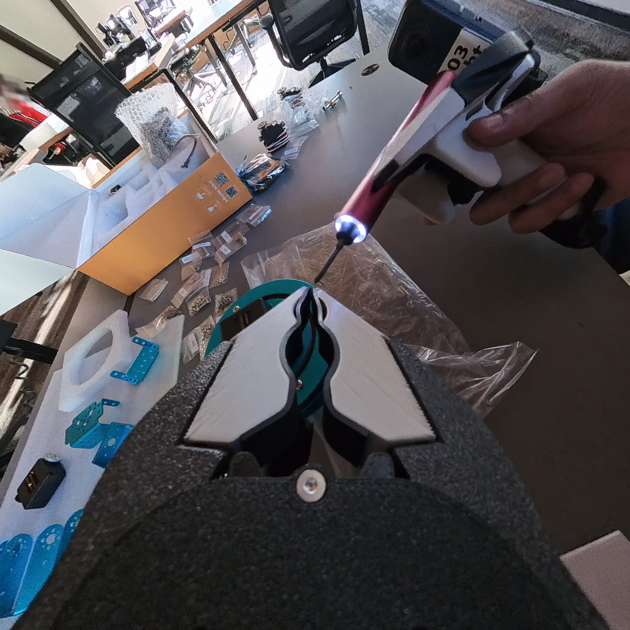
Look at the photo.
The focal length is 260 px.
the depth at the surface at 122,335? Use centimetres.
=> 39.6
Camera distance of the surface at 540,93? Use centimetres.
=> 15.3
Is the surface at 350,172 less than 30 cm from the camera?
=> nope
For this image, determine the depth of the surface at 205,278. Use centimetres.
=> 40.6
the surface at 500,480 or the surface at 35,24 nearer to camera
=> surface at 500,480
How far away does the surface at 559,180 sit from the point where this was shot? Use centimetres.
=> 17.0
